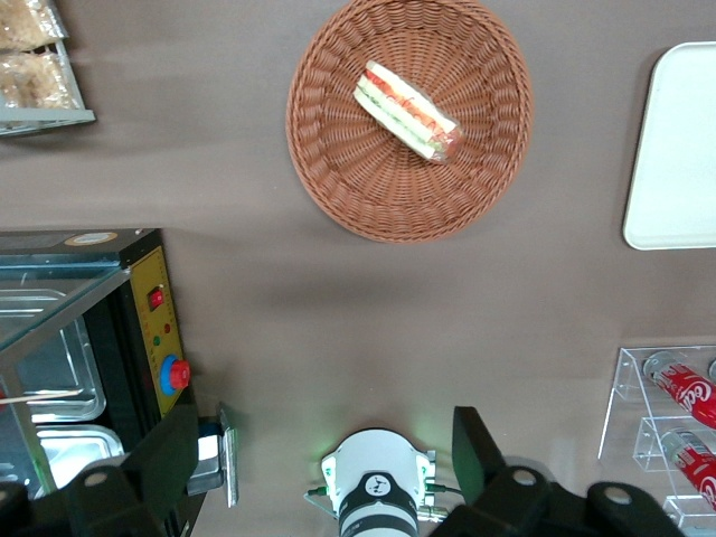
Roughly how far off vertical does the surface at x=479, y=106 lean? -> About 88°
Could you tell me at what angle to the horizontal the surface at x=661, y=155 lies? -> About 0°
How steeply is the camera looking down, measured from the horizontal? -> About 70°
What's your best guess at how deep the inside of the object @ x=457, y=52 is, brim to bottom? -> About 0.046 m
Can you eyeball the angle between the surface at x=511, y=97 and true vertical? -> About 29°
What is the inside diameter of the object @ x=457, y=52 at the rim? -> About 0.275 m
